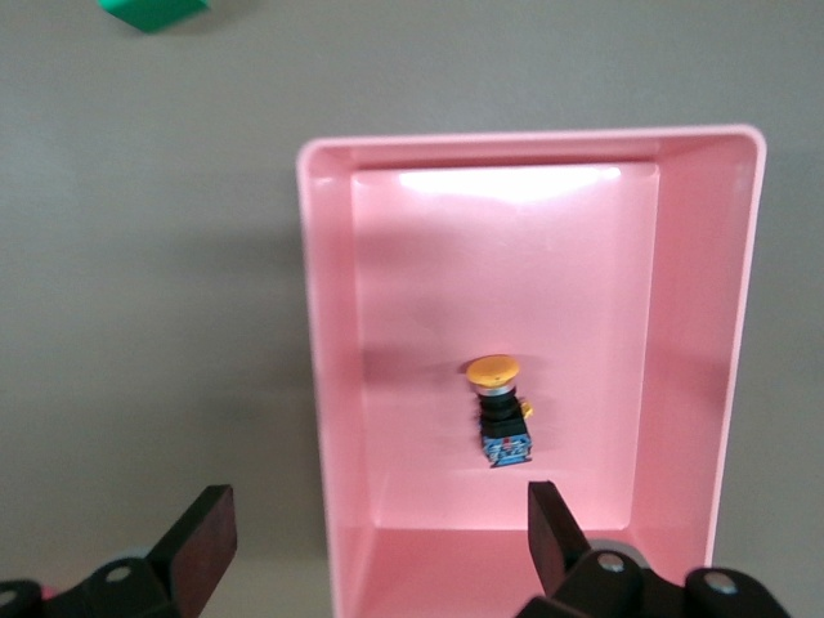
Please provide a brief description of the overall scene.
A pink rectangular bin holds a single small component with a round yellow-orange top, a black body and a blue lower section. Part of a green object is visible near the upper left corner. Two dark gripper fingers extend into view along the lower edge.

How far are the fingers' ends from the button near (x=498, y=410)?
The button near (x=498, y=410) lies roughly 21.7 cm from the fingertips.

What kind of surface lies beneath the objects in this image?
A plain, smooth grey surface

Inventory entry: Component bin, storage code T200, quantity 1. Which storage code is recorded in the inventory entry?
The recorded storage code is T200.

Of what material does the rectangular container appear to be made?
Smooth, glossy plastic

